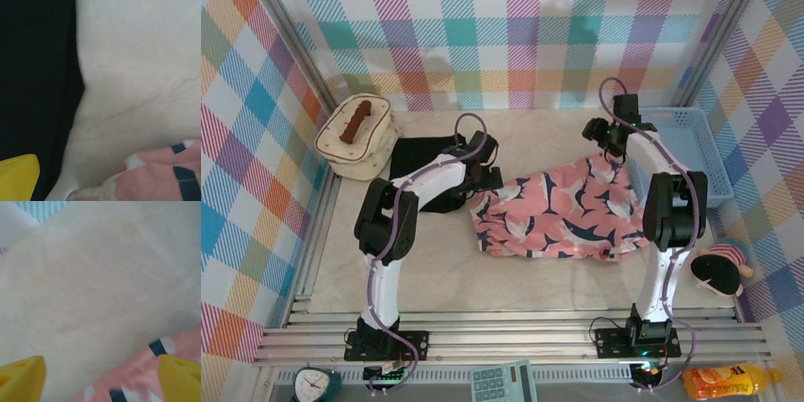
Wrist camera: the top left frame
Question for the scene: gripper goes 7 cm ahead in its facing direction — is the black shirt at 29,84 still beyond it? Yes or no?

No

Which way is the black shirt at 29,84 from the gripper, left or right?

Left

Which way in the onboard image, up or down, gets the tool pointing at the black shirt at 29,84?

Up

